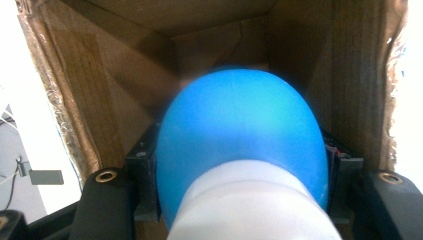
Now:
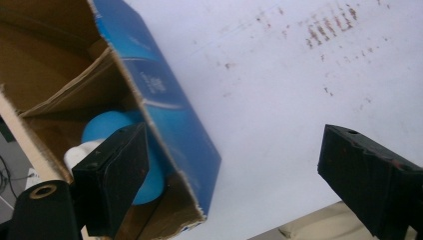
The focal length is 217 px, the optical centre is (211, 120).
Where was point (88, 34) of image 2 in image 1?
out of view
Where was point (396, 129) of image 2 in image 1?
out of view
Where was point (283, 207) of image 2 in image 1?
out of view
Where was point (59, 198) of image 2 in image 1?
on the gripper
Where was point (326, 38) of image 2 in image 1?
out of view
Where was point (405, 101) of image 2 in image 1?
out of view
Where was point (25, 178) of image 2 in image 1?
out of view
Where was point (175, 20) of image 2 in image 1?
out of view
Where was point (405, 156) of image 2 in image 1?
out of view
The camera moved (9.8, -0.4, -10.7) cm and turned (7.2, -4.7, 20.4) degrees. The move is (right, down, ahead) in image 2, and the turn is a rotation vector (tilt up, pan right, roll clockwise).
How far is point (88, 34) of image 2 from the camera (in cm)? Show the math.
Same point in image 1: out of view, so can't triangulate
Estimated depth ≈ 29.3 cm
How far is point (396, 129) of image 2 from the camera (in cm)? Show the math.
Same point in image 1: out of view, so can't triangulate
Estimated depth ≈ 30.5 cm
